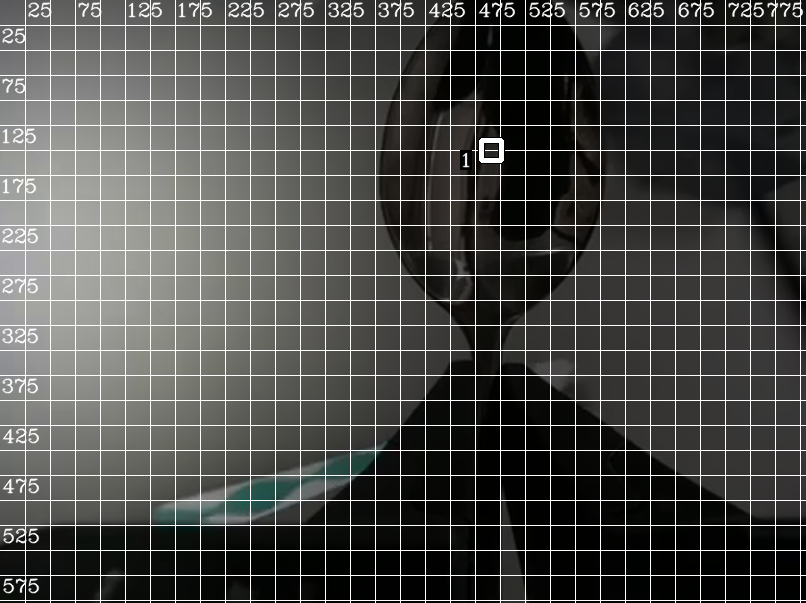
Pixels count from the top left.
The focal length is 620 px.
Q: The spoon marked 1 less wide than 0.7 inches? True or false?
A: False.
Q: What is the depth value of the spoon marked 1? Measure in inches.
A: Approximately 4.0 inches.
